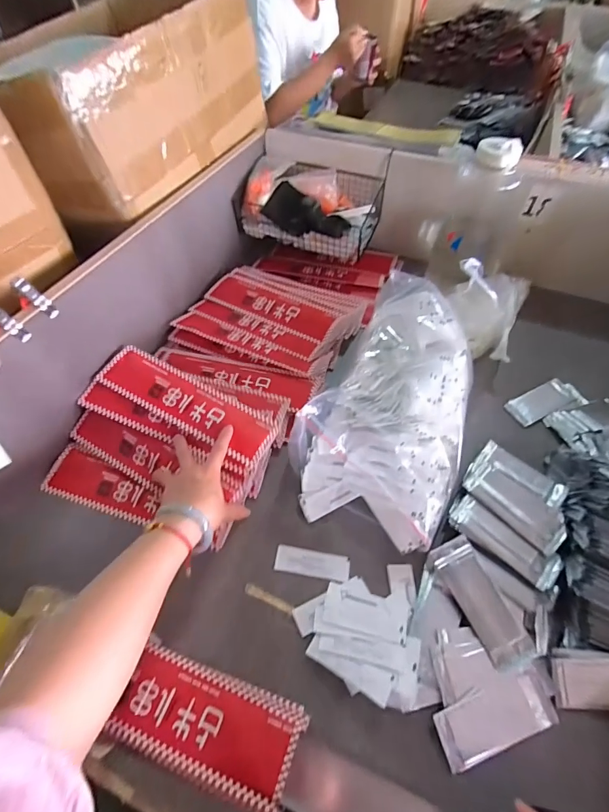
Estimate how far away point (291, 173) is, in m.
0.716
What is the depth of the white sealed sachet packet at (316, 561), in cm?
48.6
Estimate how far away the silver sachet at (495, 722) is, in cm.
39.2
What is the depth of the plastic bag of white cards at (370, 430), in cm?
53.6
